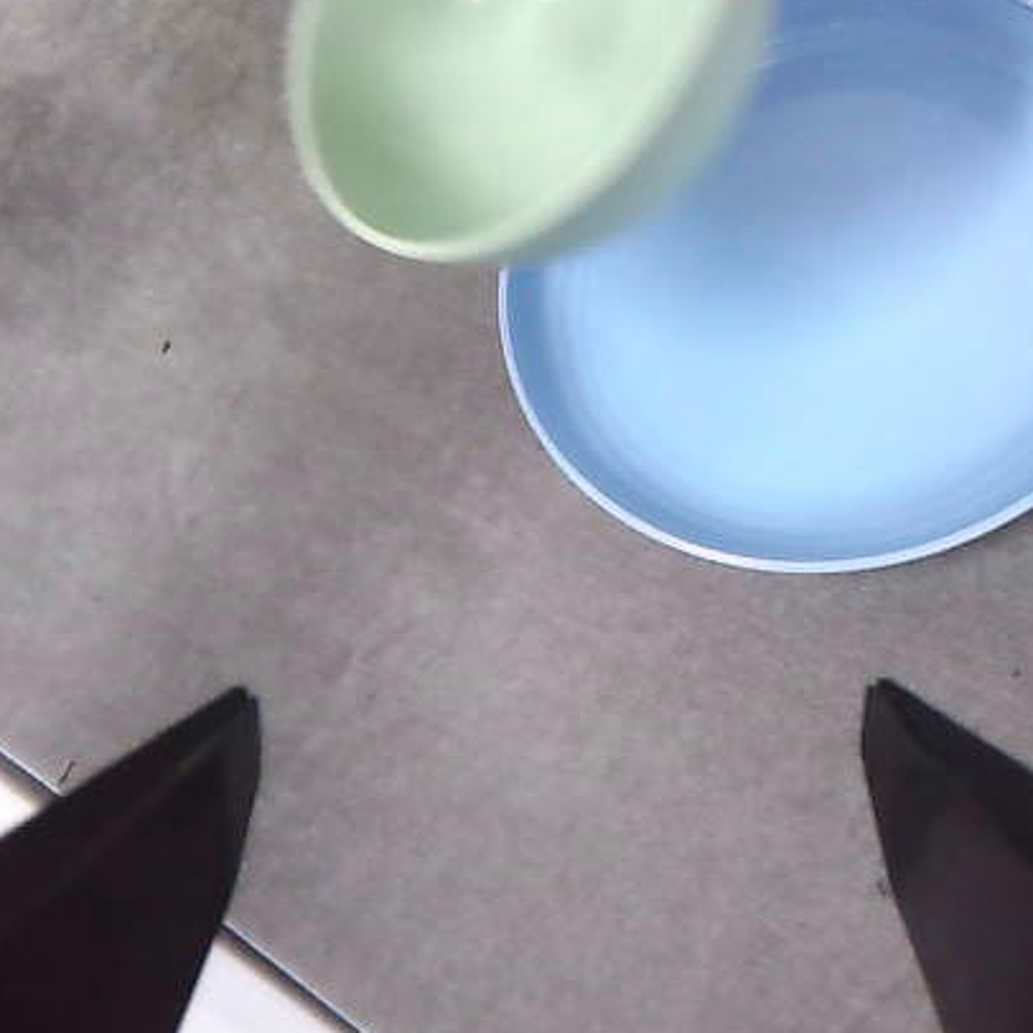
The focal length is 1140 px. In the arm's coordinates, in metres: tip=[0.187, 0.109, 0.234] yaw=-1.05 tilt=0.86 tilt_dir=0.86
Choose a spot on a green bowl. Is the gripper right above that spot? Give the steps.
Green bowl: at (525, 57)
Going straight down, the gripper lands at: (843, 876)
Offset right in the image: about -0.055 m
Offset up in the image: about 0.211 m
Image right, in the arm's axes = (cos(yaw), sin(yaw)) = (cos(-1.05), sin(-1.05)) = (0.498, -0.867)
Image up, in the arm's axes = (-sin(yaw), cos(yaw)) = (0.867, 0.498)
Move = offset right * image right + offset up * image up = -0.055 * (0.498, -0.867) + 0.211 * (0.867, 0.498) = (0.156, 0.153) m
Goal = tip + move = (0.187, 0.109) + (0.156, 0.153) = (0.343, 0.262) m
Distance to move = sqrt(0.156^2 + 0.153^2) = 0.219 m
Lined up (within 0.02 m)? 0.219 >= 0.02, so no
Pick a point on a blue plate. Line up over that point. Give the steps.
Blue plate: at (891, 321)
Going straight down, the gripper lands at: (843, 876)
Offset right in the image: about 0.031 m
Offset up in the image: about 0.157 m
Image right, in the arm's axes = (cos(yaw), sin(yaw)) = (cos(-1.05), sin(-1.05)) = (0.498, -0.867)
Image up, in the arm's axes = (-sin(yaw), cos(yaw)) = (0.867, 0.498)
Move = offset right * image right + offset up * image up = 0.031 * (0.498, -0.867) + 0.157 * (0.867, 0.498) = (0.152, 0.051) m
Goal = tip + move = (0.187, 0.109) + (0.152, 0.051) = (0.339, 0.160) m
Distance to move = sqrt(0.152^2 + 0.051^2) = 0.160 m
Already lined up (within 0.02 m)? 0.160 >= 0.02, so no
